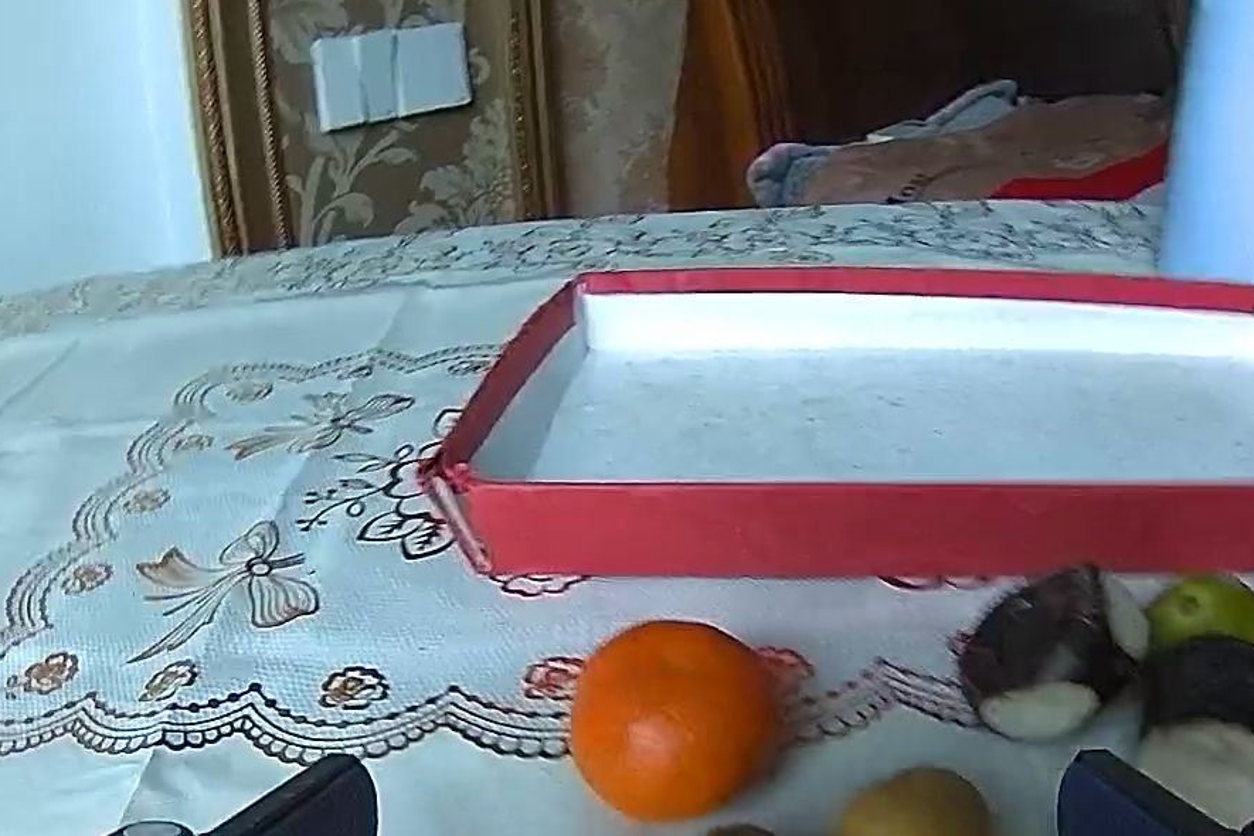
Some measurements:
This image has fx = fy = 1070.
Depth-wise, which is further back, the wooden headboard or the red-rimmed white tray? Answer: the wooden headboard
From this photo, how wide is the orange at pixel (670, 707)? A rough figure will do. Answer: 0.04 m
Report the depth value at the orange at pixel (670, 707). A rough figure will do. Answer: 0.20 m
